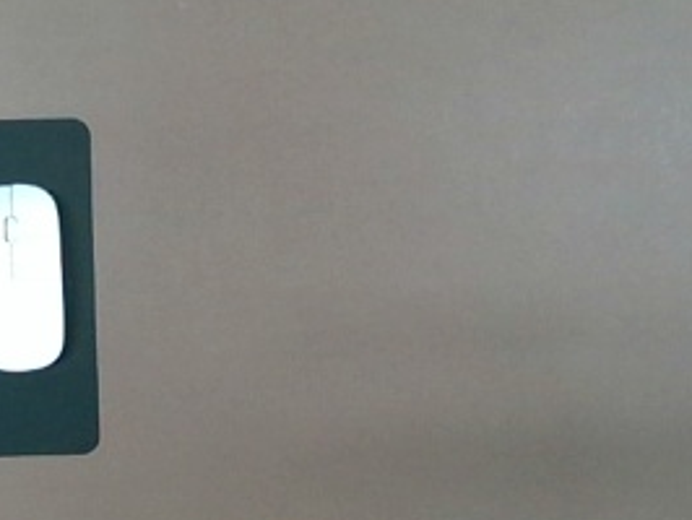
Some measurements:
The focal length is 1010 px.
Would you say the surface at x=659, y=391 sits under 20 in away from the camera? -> no
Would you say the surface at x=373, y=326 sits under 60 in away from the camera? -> yes
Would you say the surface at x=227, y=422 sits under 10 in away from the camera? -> no
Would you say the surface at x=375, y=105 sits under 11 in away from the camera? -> no
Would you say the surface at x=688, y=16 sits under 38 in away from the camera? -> yes
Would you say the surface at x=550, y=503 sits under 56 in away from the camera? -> yes
